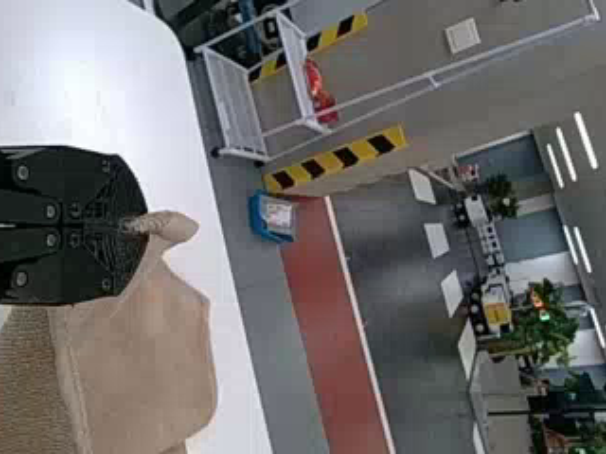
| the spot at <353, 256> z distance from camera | 3.33 m |
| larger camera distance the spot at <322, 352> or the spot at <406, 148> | the spot at <322, 352> |
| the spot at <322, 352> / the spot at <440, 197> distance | 7.35 m |
